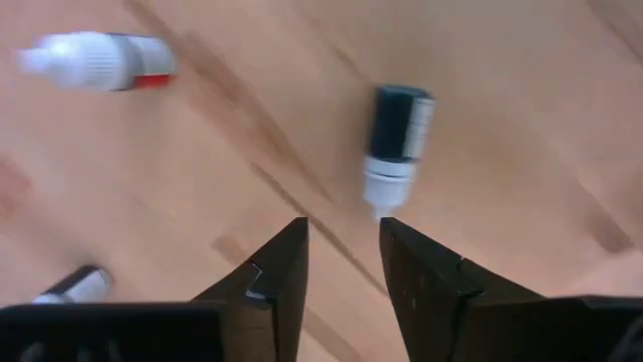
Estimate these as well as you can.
How far does the surface at x=173, y=112 sit from the toppled dark food coloring bottle seen at x=396, y=140 (cm)? Roughly is fine.
Answer: 9 cm
How far does the surface at x=339, y=44 sit from the surface at x=314, y=129 (cm)? Roughly is fine.
Answer: 3 cm
How far does the surface at x=429, y=137 sit from the surface at x=558, y=156 (cm)? Roughly is fine.
Answer: 5 cm
How far does the surface at x=445, y=171 sit from the surface at x=197, y=177 (cm)? Roughly is fine.
Answer: 10 cm
How far does the toppled dark food coloring bottle seen at x=396, y=140 lie from the point of view of this shot (cm)? Roughly is fine.
Answer: 12 cm
What distance is the surface at x=339, y=44 from the camera at (cm)? Roughly is fine.
Answer: 12 cm
